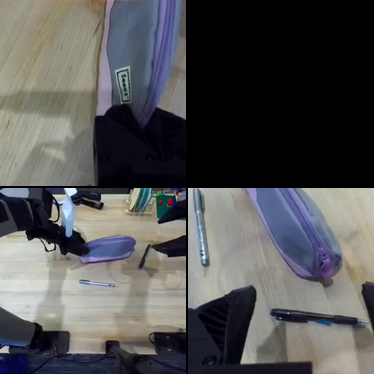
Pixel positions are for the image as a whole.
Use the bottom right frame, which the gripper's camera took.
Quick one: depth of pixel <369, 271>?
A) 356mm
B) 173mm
A
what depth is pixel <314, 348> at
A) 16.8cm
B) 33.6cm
B
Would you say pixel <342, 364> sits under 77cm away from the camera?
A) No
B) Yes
B
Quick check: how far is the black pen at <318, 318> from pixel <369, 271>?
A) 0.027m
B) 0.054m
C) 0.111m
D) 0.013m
C
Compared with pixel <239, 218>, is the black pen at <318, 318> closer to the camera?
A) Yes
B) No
A
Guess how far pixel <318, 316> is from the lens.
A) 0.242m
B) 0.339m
B
